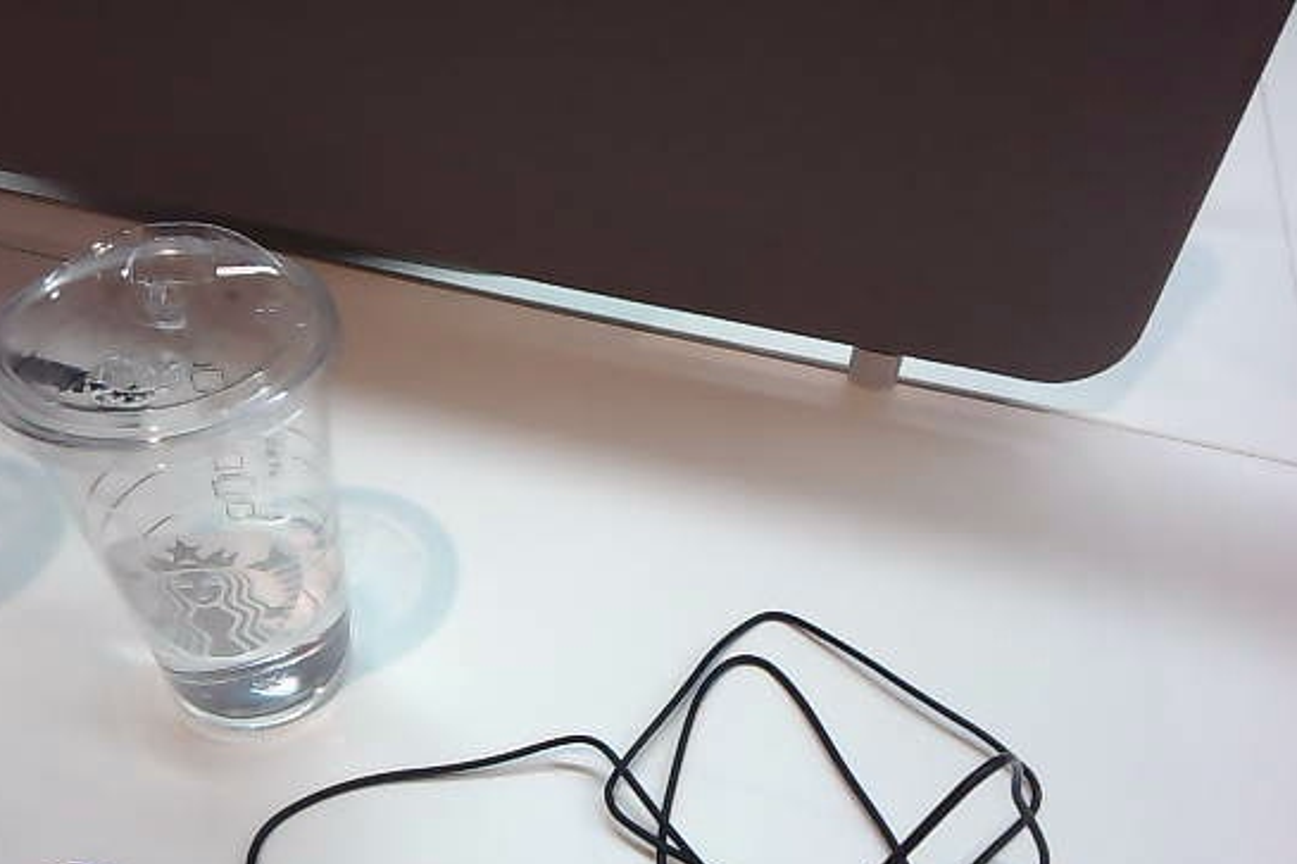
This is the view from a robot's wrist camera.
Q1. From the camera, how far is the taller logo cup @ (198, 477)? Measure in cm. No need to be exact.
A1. I'd say 29 cm.

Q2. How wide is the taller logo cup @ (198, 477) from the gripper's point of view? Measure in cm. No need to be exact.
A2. Looks like 8 cm.

